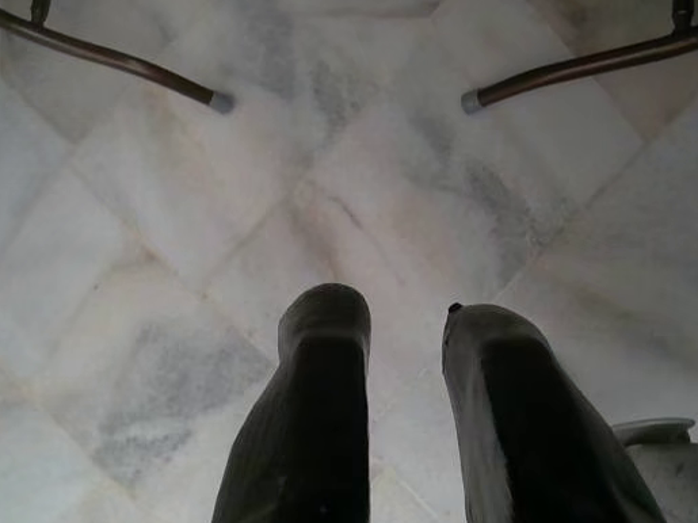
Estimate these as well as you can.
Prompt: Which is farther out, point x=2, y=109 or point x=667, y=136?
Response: My answer is point x=2, y=109.

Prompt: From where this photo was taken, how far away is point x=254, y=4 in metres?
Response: Roughly 0.746 m.

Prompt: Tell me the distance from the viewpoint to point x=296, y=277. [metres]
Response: I'd estimate 0.691 m.

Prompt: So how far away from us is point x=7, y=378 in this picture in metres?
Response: About 0.736 m.

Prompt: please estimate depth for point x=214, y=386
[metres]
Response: The depth is 0.691 m.

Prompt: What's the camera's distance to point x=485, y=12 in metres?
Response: Close to 0.697 m.

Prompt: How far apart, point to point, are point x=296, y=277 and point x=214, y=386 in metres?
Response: Around 0.172 m.

